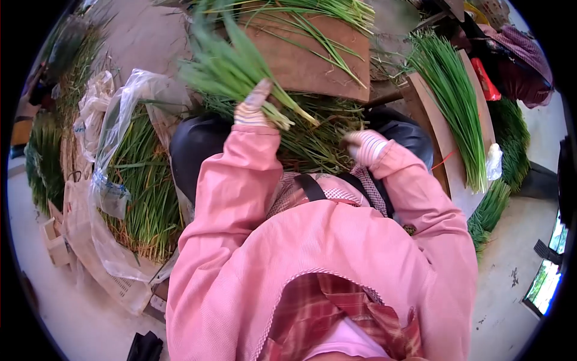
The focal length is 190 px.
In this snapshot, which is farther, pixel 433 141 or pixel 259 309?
pixel 433 141

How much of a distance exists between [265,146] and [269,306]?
0.735 feet

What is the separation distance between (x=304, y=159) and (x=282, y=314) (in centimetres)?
43.7

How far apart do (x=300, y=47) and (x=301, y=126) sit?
224 mm

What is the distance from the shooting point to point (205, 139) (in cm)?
29.2

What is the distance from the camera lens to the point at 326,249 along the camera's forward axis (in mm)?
181

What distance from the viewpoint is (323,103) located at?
547 millimetres

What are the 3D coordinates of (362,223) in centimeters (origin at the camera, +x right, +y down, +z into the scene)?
(9.9, 5.7, 23.9)

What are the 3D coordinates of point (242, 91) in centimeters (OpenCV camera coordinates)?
(-7.9, -14.9, 26.8)

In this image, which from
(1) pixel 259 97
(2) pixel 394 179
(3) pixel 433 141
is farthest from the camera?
(3) pixel 433 141

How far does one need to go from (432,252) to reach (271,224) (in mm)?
235

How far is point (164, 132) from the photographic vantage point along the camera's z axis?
0.410m

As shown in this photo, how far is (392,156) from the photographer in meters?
0.292

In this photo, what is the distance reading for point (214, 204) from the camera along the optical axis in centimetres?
26.9

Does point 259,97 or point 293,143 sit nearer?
point 259,97

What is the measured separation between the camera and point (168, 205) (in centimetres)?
46.2

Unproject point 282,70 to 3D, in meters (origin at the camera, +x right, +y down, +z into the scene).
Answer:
(-0.018, -0.249, 0.355)

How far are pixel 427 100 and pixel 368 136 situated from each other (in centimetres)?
24.4

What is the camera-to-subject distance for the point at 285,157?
22.36 inches

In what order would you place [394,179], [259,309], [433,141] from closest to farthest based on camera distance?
[259,309]
[394,179]
[433,141]

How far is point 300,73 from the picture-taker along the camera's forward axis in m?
0.361

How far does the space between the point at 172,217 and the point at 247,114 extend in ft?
1.418
